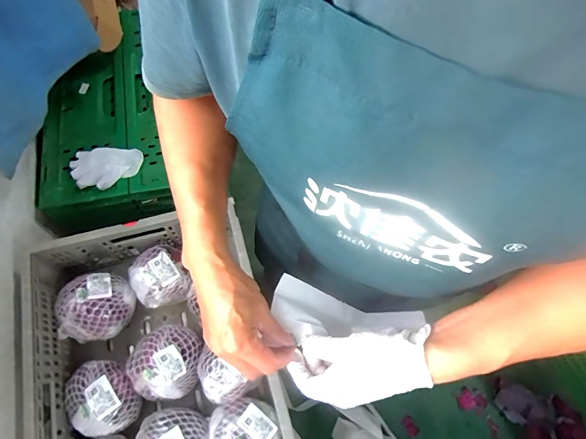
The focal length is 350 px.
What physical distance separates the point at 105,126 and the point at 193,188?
0.63 m

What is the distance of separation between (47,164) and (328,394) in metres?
0.82

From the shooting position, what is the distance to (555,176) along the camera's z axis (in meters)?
0.19

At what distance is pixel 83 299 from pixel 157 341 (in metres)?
0.15

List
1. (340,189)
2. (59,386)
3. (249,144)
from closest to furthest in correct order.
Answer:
(340,189) < (249,144) < (59,386)

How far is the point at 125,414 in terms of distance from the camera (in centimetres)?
57.6

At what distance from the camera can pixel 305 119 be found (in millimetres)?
228

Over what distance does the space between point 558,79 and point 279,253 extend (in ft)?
1.80

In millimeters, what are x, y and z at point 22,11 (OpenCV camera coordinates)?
(-494, -380, 601)

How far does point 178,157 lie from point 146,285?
14.08 inches

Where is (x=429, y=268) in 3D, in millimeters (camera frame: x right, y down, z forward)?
(116, 42, 310)

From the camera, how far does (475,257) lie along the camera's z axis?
0.27 metres

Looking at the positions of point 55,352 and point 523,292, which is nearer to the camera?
point 523,292

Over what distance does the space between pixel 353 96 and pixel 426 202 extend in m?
0.09

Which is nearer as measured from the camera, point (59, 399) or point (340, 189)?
point (340, 189)

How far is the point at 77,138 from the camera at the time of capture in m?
0.82

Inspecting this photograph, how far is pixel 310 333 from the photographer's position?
0.41 m

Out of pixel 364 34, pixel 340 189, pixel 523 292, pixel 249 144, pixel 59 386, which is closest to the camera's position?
pixel 364 34

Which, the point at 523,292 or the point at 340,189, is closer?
the point at 340,189

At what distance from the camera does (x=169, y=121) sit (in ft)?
1.23

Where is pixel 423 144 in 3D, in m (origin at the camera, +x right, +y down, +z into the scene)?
(0.073, -0.042, 0.203)

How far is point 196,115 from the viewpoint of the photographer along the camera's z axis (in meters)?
0.36

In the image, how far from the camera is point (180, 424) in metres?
0.57
